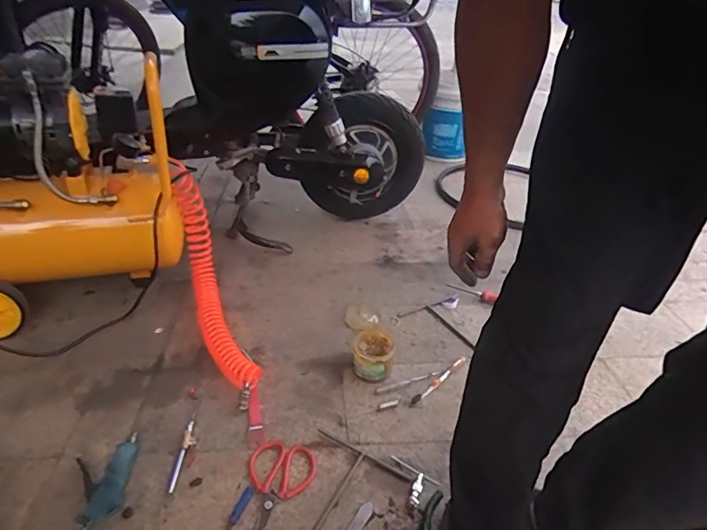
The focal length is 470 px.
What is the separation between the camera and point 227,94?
1319 mm

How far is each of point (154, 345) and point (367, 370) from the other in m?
0.458

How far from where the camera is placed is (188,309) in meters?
1.109

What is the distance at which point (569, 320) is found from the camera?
49.2 centimetres

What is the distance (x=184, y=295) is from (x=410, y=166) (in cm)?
75.8

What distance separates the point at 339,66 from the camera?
1729 mm

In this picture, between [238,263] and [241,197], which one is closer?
[238,263]

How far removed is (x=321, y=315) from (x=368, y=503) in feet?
1.504

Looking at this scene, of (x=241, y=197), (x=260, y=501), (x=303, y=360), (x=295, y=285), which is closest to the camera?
(x=260, y=501)

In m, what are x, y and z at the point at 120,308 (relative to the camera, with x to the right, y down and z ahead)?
(-0.554, 0.103, 1.110)

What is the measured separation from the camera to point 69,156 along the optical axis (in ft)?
3.044

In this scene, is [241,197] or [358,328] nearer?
[358,328]

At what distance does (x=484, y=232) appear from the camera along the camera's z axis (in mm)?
554

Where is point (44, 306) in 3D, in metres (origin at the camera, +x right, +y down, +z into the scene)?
(-0.663, 0.088, 1.001)

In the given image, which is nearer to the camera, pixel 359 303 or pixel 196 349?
pixel 196 349

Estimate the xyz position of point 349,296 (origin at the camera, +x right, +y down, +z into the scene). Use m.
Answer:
(-0.009, 0.080, 1.198)

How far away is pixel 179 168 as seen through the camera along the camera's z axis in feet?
3.463

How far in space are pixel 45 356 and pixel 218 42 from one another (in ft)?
2.893

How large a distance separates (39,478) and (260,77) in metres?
1.118

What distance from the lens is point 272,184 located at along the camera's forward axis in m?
1.575

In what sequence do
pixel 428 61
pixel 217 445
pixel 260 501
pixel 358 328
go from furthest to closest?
pixel 428 61, pixel 358 328, pixel 217 445, pixel 260 501

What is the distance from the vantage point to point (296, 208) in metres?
1.516

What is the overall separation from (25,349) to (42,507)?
386mm
